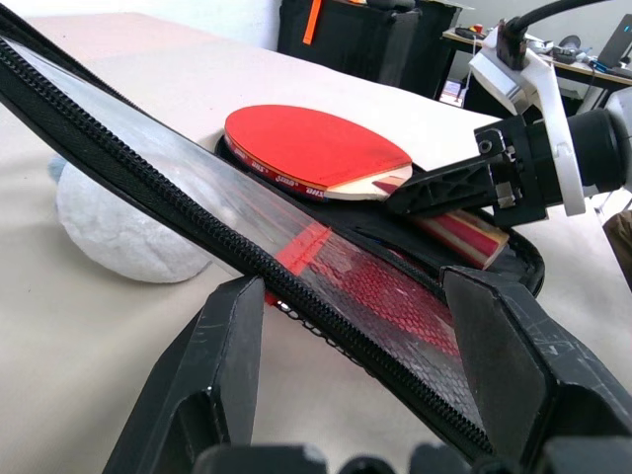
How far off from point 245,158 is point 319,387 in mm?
176

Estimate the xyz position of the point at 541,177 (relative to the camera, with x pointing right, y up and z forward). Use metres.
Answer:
(0.120, 0.034, 0.207)

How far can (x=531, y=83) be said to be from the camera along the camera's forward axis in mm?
207

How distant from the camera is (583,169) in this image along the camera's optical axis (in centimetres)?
20.1

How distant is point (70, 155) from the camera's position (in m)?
0.08

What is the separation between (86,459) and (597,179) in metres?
0.25

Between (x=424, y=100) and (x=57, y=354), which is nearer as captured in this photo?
(x=57, y=354)

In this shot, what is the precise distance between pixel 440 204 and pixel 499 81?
7.6 cm

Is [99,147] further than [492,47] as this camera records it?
No

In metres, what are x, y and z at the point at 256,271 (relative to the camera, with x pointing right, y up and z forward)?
(-0.015, -0.008, 0.096)

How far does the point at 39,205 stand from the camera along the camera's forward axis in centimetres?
19.9

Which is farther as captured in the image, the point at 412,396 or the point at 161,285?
the point at 161,285

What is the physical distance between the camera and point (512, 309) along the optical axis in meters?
0.07

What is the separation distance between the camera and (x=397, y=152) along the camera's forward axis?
33.6 cm

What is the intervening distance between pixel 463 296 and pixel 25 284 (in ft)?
0.56

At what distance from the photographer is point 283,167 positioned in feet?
0.87

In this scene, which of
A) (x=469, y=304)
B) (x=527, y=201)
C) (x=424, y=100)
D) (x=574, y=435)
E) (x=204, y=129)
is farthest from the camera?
(x=424, y=100)

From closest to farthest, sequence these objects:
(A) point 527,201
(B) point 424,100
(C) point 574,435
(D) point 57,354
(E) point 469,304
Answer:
1. (C) point 574,435
2. (E) point 469,304
3. (D) point 57,354
4. (A) point 527,201
5. (B) point 424,100

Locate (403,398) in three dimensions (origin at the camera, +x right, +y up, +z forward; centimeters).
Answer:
(2.4, -4.4, 10.6)

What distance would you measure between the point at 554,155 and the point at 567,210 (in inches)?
1.17

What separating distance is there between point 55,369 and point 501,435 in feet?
0.46

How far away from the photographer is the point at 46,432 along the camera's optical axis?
116 millimetres

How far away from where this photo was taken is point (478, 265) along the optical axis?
8.96 inches
